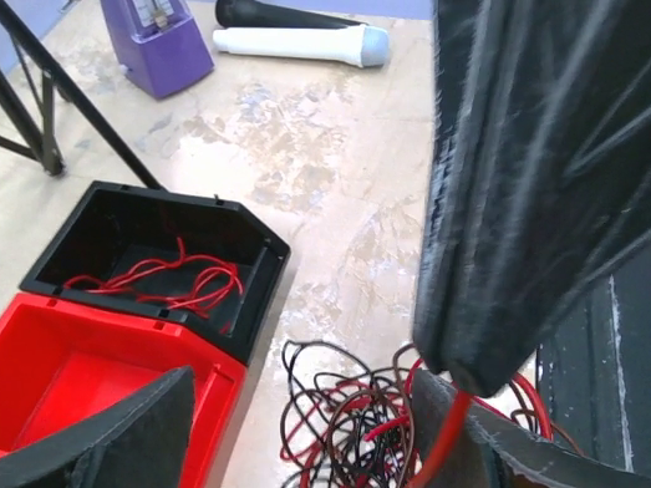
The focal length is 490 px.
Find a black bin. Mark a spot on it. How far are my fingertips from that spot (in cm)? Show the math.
Where the fingertips would meet: at (300, 383), depth ≈ 14.8 cm
Black bin: at (122, 224), depth ≈ 45.5 cm
Ahead = object depth - fingertip depth = 45.5 - 14.8 = 30.7 cm
Right of the fingertips ≈ -18.5 cm
Down from the fingertips ≈ -9.8 cm
Straight-line distance = sqrt(ahead^2 + right^2 + down^2) = sqrt(30.7^2 + (-18.5)^2 + (-9.8)^2) = 37.2 cm
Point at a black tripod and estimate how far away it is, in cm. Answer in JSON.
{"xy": [41, 150], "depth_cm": 50.7}
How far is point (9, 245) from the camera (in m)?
0.494
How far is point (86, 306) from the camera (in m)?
0.358
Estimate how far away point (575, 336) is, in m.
0.407
